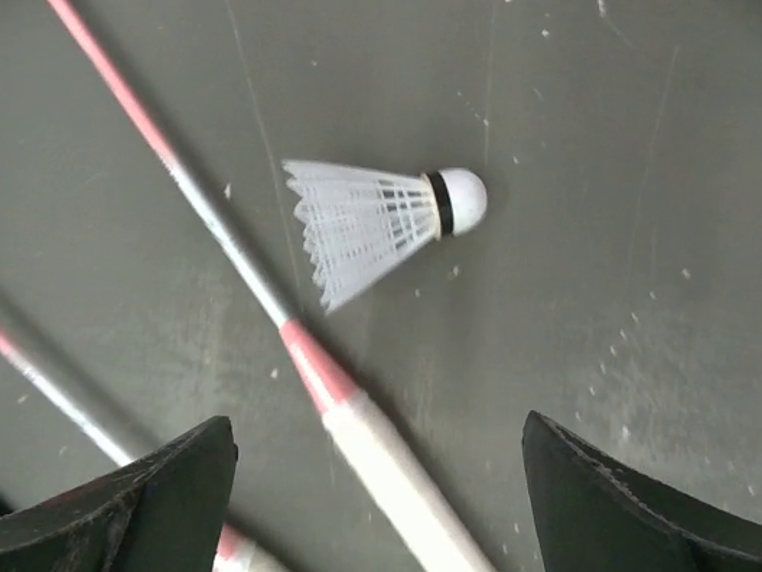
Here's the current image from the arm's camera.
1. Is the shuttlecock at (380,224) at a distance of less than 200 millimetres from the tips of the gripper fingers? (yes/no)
Yes.
